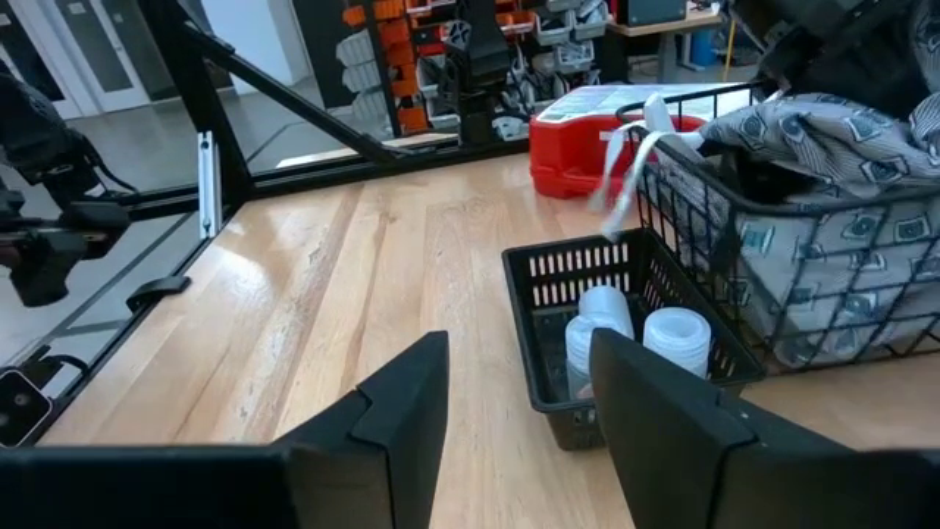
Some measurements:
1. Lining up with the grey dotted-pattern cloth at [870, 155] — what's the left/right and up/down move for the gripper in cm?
Right 17.6 centimeters / up 2.8 centimeters.
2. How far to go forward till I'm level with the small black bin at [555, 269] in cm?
24.9 centimeters.
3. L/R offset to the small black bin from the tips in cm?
Right 5.3 centimeters.
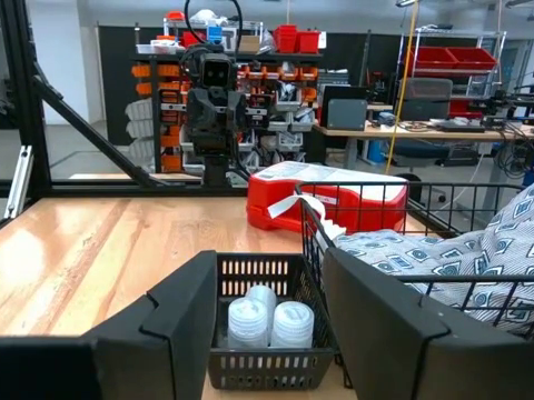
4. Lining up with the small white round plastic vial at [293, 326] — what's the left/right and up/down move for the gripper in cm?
Right 3.5 centimeters / down 13.4 centimeters.
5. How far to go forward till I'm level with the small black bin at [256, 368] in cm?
12.9 centimeters.
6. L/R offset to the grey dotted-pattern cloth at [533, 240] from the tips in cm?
Right 24.0 centimeters.
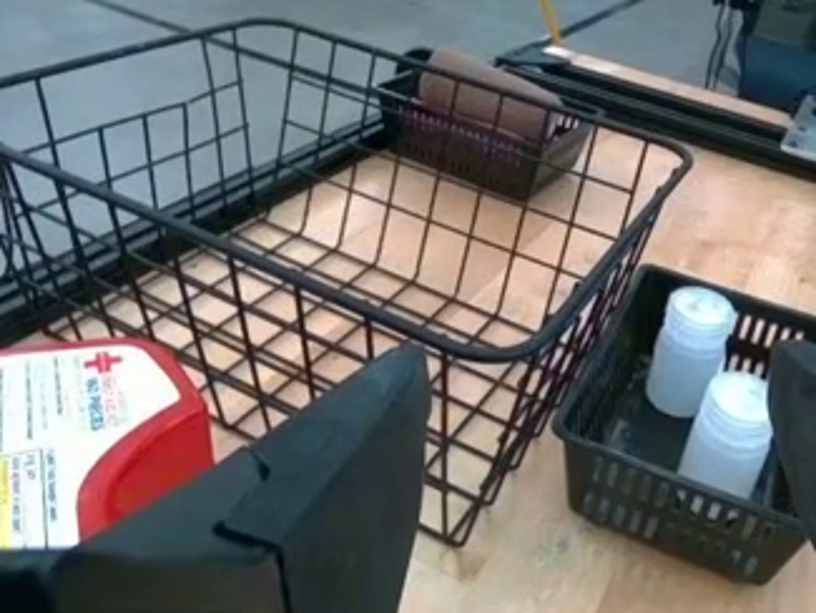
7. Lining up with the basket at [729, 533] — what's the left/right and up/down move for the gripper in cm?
Right 6.9 centimeters / down 16.8 centimeters.
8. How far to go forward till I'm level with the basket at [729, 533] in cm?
16.4 centimeters.
